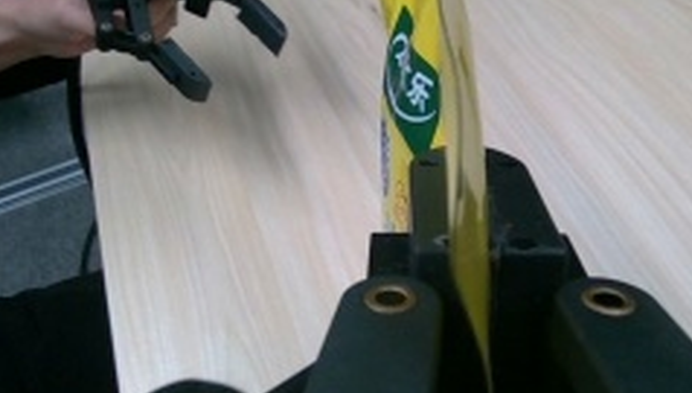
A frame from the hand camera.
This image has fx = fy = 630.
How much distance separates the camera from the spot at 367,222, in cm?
42.4cm
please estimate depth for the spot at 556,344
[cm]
7.1cm
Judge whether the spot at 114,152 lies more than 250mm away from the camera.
yes
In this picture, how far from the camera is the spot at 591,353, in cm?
6.2cm
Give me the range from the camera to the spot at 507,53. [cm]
49.1cm
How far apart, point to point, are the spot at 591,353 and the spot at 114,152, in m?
0.495m
